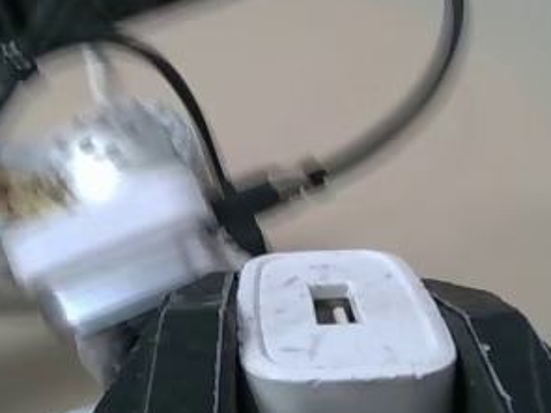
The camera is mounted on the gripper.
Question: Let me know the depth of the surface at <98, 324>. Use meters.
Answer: 0.168

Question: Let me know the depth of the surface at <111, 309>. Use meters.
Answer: 0.168

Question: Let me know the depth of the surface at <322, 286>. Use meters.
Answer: 0.084

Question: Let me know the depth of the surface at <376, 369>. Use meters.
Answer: 0.068

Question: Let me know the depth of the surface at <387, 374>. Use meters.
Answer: 0.068

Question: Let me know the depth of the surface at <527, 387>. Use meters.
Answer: 0.066

